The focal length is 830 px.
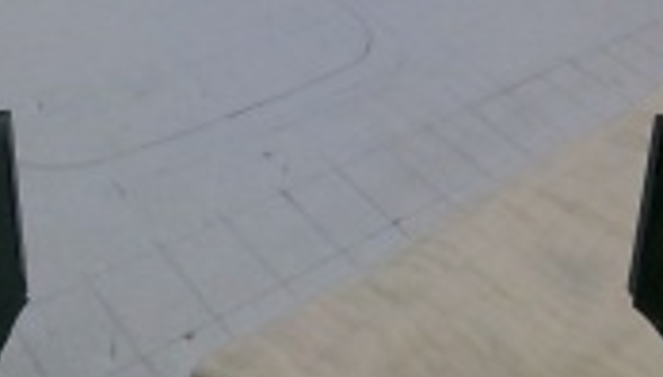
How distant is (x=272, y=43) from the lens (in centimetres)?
27.6

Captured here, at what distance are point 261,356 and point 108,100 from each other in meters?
0.105

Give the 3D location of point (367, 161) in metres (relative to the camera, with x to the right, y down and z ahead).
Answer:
(0.010, -0.008, 0.244)

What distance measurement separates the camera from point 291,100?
0.839ft

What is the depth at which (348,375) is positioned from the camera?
0.166m

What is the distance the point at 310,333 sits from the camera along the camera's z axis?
0.567 ft

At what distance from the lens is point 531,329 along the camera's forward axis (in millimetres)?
184

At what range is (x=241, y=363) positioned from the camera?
6.45 inches

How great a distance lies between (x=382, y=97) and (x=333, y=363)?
0.393ft

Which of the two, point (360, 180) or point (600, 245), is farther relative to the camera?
point (360, 180)

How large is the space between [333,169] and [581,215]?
6.7 cm

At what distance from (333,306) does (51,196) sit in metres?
0.079

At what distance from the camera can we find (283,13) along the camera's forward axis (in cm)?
29.1

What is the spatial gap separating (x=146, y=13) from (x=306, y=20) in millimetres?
56

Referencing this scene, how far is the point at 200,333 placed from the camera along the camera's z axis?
0.188 metres

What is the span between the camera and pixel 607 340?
185 mm

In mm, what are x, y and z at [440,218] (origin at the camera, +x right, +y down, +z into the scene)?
(29, 8, 233)

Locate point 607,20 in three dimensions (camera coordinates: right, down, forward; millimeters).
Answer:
(110, -68, 340)

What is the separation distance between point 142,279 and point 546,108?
154 millimetres
